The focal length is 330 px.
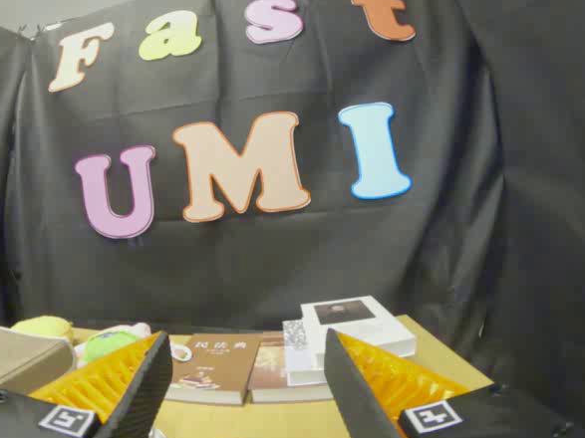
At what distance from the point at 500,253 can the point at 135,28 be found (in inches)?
63.60

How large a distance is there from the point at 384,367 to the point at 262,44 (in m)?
1.13

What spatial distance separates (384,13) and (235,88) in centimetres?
64.1

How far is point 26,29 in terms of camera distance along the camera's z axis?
0.91 meters

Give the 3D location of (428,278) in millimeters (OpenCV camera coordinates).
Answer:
(409, 203, 911)

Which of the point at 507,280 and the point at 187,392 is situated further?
the point at 507,280

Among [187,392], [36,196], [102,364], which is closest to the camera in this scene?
[102,364]

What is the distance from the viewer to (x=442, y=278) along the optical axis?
0.90 meters

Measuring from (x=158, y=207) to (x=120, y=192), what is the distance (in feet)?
0.53

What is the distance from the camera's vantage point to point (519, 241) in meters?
0.83

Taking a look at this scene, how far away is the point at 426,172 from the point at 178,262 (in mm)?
817

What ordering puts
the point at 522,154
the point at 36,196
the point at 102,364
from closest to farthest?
1. the point at 102,364
2. the point at 522,154
3. the point at 36,196

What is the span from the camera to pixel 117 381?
91mm

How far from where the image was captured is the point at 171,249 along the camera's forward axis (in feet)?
3.20

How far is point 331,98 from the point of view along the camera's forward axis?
0.94 meters

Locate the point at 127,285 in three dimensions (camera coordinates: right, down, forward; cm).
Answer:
(-54.7, 26.1, 97.6)

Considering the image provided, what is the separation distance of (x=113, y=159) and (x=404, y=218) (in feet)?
3.14

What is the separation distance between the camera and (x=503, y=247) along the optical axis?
0.90 meters

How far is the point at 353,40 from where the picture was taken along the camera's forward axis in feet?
3.06

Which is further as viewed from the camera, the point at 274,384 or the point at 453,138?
the point at 453,138

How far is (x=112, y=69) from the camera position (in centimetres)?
96.6

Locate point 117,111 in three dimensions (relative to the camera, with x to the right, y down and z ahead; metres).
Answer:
(-0.603, -0.430, 0.966)

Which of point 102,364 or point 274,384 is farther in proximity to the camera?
point 274,384
